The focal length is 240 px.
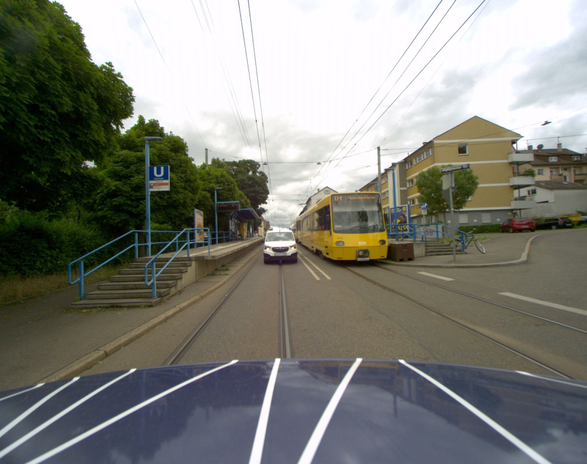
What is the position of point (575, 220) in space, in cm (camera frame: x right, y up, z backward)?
(3460, 135, -3218)

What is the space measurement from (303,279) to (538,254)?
1120 centimetres

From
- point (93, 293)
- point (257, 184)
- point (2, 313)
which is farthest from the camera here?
point (257, 184)

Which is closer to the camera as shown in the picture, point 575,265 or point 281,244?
point 575,265

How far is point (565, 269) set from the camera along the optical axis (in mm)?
8408

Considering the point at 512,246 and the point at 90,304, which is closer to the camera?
the point at 90,304

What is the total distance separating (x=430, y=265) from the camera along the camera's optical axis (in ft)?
32.9

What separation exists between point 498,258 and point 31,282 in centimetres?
1695

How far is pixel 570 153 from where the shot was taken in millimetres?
55946

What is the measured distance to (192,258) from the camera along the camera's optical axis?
826 cm

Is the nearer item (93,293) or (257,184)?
(93,293)

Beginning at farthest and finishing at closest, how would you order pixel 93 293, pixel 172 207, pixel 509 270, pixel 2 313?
pixel 172 207 → pixel 509 270 → pixel 93 293 → pixel 2 313

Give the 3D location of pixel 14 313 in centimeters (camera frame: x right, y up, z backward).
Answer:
(-633, -185, -499)

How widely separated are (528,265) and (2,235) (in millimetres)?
17635

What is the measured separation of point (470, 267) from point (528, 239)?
41.1 feet

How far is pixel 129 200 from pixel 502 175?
38155mm

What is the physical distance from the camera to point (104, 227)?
10.7 m

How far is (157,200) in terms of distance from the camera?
34.1 ft

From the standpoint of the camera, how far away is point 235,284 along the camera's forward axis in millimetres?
8229

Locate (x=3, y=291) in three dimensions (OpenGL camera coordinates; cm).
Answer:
(-742, -151, -563)

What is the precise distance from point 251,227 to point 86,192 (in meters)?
32.5

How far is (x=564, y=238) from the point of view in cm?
1639

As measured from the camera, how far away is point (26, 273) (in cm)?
680
